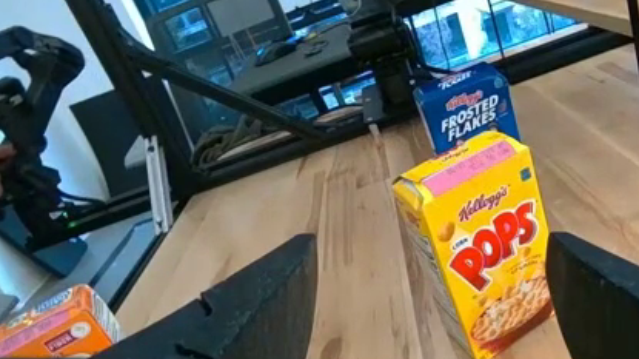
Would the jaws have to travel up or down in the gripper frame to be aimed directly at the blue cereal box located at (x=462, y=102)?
Down.
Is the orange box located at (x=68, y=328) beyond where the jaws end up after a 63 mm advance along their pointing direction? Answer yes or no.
Yes.
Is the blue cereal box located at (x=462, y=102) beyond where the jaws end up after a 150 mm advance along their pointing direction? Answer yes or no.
Yes.
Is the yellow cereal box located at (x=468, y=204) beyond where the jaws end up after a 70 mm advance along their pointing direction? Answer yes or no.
Yes.
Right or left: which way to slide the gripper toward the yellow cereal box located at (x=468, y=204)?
Right.
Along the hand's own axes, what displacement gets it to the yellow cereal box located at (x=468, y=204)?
Right: 31 mm / down: 58 mm / forward: 152 mm.
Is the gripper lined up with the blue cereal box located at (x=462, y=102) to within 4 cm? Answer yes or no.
No.
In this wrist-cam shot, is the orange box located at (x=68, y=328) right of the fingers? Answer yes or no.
No.
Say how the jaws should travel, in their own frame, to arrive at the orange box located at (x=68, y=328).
Left: 193 mm / down: 127 mm / forward: 132 mm.
